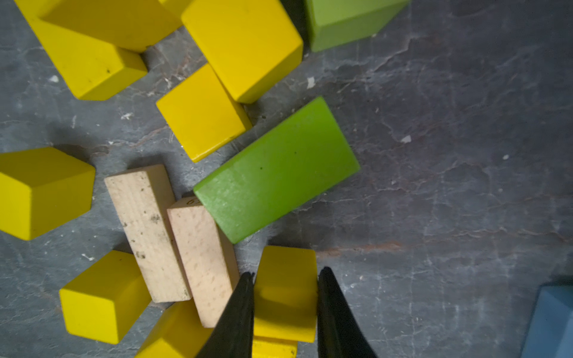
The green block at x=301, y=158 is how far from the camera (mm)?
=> The camera is 78 millimetres from the green block at x=301, y=158.
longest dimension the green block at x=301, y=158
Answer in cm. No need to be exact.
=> I'd put the green block at x=301, y=158 at 6 centimetres.
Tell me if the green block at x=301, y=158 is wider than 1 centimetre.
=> yes
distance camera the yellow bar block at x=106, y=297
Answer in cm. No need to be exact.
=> The yellow bar block at x=106, y=297 sits about 10 centimetres away.
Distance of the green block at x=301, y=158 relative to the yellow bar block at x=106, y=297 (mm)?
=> Estimated: 119 millimetres.
